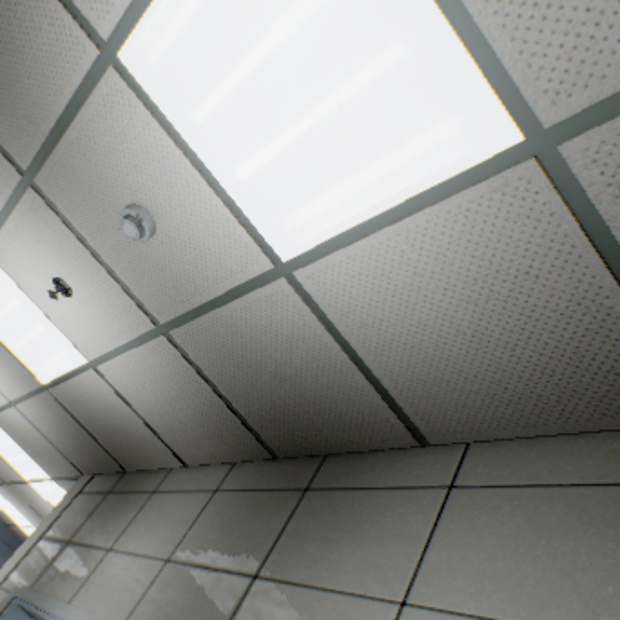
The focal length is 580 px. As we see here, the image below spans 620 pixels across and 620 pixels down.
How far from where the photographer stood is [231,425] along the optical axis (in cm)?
325

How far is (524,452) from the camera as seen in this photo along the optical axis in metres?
2.22

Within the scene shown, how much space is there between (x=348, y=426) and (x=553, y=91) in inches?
66.0

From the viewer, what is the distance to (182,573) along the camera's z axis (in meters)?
2.91

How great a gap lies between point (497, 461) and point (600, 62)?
1394 millimetres

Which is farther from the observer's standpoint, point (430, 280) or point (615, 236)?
point (430, 280)

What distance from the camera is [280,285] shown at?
232 cm

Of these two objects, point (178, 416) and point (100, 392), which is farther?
point (100, 392)

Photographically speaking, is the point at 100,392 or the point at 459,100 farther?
the point at 100,392

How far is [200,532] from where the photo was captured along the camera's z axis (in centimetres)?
314

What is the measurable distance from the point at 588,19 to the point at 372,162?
2.04 ft

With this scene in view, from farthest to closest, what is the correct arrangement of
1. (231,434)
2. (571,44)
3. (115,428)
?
(115,428)
(231,434)
(571,44)

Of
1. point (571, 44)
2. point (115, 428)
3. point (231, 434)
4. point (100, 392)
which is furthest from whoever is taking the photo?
point (115, 428)

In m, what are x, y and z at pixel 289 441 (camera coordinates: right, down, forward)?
(-0.13, 0.69, 3.06)

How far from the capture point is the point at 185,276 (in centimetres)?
257

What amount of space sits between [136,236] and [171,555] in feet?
6.00

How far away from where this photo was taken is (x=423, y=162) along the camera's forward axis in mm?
1727

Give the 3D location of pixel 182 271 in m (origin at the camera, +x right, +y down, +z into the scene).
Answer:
(-0.59, -0.17, 2.56)

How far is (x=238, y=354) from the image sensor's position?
2.77m

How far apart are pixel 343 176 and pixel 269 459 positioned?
1.96 meters

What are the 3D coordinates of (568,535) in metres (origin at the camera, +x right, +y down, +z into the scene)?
(0.73, 0.66, 1.84)

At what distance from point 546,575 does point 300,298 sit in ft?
3.94

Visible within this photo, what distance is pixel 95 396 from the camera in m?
3.95
